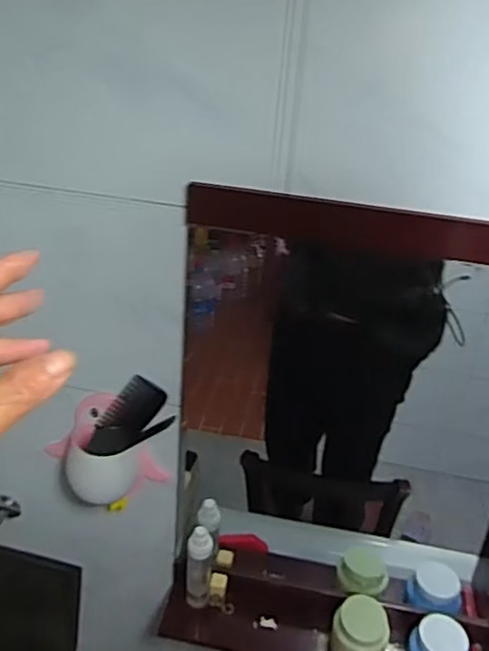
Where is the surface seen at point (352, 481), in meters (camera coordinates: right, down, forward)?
(0.314, 0.451, 1.845)

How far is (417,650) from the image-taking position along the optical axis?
976 millimetres

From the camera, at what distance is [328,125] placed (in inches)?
27.34

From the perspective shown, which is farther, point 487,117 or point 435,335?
point 435,335

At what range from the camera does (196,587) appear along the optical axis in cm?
105.2

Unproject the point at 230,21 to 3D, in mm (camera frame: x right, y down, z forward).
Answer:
(-14, -321, 640)

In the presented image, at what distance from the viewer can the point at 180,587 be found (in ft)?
3.53

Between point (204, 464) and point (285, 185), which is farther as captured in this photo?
point (204, 464)

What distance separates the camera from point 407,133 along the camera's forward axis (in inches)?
27.61

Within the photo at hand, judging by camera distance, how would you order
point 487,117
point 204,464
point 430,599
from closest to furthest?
point 487,117, point 430,599, point 204,464

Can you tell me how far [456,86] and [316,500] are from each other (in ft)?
4.59

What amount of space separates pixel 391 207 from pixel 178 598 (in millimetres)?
735

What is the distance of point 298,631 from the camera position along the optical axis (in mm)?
1081

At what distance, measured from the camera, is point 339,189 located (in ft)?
2.39

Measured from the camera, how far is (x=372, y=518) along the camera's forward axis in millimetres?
1711

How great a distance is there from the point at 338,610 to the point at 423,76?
784mm

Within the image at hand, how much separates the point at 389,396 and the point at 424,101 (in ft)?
3.55

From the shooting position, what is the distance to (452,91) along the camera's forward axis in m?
0.67

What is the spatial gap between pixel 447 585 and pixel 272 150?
77.1 centimetres

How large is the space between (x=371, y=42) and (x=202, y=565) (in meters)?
0.82

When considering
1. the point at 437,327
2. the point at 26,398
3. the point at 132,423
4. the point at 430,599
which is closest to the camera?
the point at 26,398

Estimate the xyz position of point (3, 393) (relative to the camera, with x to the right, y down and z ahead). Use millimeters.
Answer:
(-105, 29, 278)

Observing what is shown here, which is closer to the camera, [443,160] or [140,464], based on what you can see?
[443,160]
